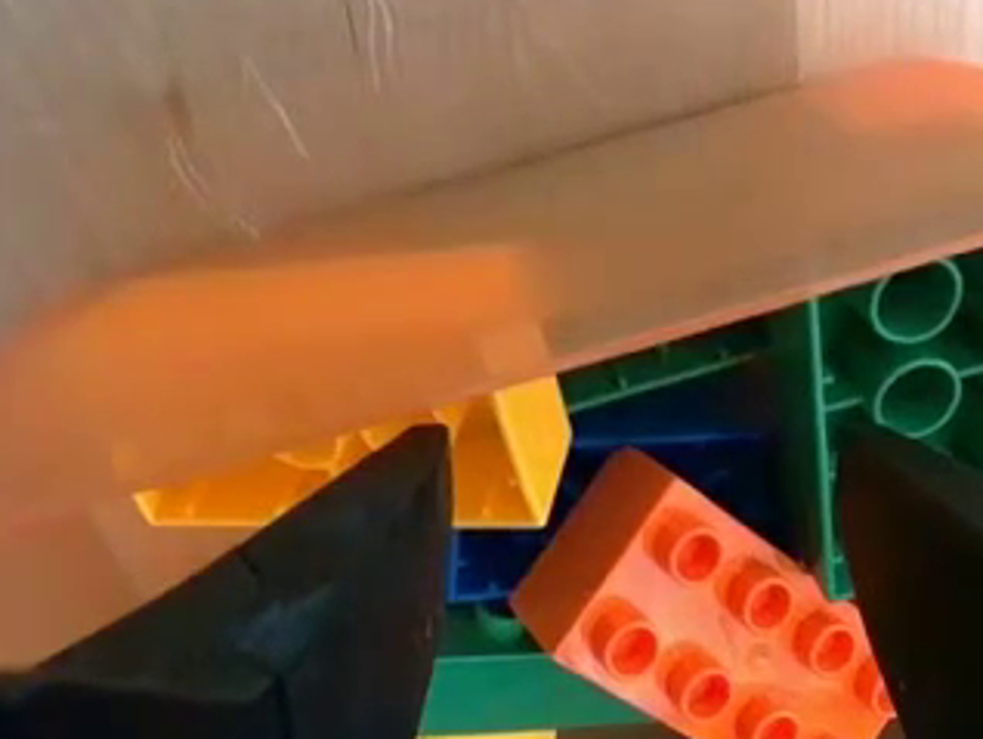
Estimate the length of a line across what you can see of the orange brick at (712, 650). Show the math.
Actual size ≈ 3.1 cm
Opposite edges: (664, 723), (779, 550)
Size in pixels = √((779 − 664)² + (723 − 550)²) = 208 px
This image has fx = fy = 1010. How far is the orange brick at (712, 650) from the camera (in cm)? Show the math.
Depth = focal length × actual size ÷ size in pixels = 1010 × 3.1 ÷ 208 = 15.1 cm
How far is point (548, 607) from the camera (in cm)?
15.1
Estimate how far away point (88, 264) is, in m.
0.154
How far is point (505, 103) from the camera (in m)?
0.156
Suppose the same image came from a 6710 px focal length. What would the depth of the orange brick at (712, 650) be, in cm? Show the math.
Depth = focal length × actual size ÷ size in pixels = 6710 × 3.1 ÷ 208 = 100.0 cm
